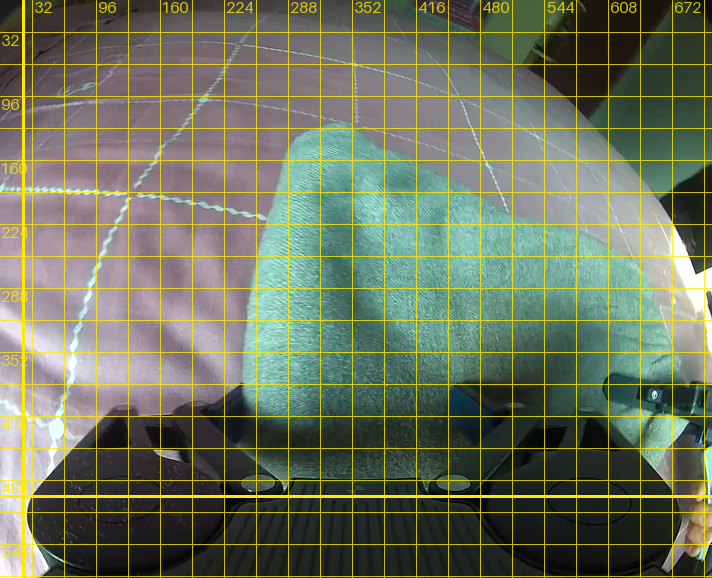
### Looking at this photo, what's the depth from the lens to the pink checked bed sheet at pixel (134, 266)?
About 14.8 centimeters.

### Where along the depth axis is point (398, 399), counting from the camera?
About 13.8 centimeters.

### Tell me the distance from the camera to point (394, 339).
About 14.9 centimeters.

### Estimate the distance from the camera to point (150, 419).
About 8.4 centimeters.

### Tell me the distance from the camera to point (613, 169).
About 52.3 centimeters.

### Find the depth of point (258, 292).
About 14.1 centimeters.

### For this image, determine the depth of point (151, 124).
About 20.0 centimeters.

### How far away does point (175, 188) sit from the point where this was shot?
About 17.2 centimeters.

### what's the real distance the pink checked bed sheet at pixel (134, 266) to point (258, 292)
About 7.9 centimeters.

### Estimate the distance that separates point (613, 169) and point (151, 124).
About 81.9 centimeters.

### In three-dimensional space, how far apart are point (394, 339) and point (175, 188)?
About 15.7 centimeters.

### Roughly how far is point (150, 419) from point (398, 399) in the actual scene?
About 9.7 centimeters.

